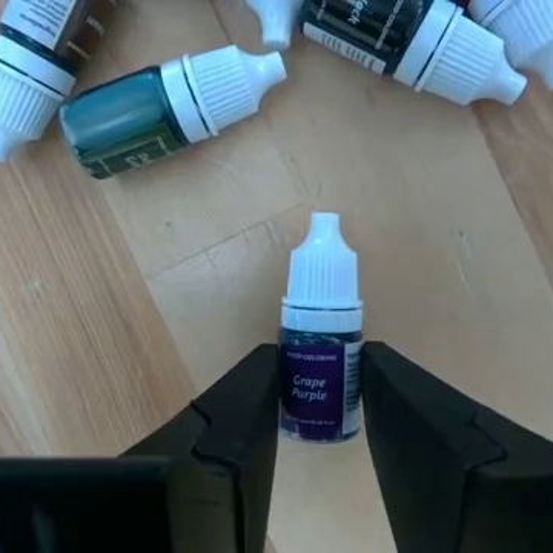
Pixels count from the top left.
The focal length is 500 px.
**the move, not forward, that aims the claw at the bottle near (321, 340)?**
Left by 1 mm; up by 9 mm.

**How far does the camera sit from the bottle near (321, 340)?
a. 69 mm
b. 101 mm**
b. 101 mm

